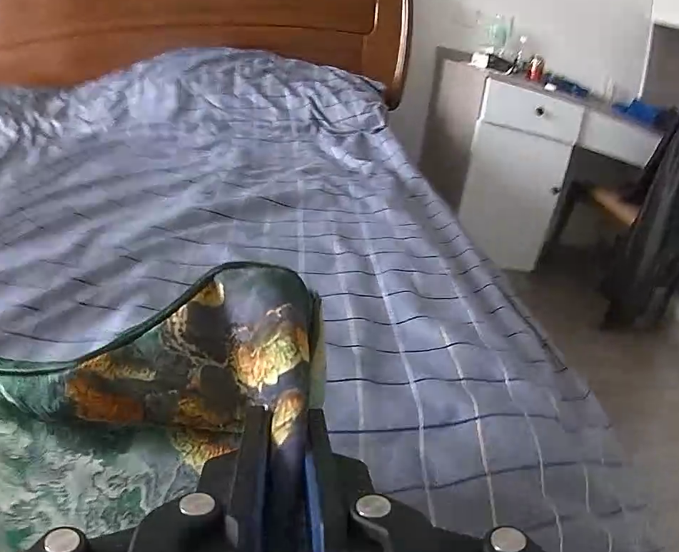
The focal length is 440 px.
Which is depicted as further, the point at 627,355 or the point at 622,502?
the point at 627,355

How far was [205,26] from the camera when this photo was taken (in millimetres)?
1346

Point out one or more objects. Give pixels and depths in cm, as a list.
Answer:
- bed (220, 208): 68.2 cm
- white desk (534, 151): 143.0 cm

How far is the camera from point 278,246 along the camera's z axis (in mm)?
597

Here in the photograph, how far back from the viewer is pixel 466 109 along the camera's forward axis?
4.776ft

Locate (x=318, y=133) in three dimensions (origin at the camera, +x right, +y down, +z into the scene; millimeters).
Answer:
(-49, -367, 1097)

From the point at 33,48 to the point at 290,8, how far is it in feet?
3.301

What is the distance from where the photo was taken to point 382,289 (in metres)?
0.534

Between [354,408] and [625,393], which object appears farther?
[625,393]

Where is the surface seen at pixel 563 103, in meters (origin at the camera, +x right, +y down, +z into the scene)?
(0.809, -0.609, 1.332)

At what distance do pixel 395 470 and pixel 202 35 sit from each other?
5.085ft

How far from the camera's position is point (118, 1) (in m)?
1.240

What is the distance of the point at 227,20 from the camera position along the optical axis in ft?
4.447

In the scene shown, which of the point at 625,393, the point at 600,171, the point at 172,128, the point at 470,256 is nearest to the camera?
the point at 470,256

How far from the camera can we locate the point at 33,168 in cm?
80.4

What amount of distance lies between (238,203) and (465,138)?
3.425 feet

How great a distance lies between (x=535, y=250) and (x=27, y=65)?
7.065 feet

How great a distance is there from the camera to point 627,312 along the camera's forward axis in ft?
4.642
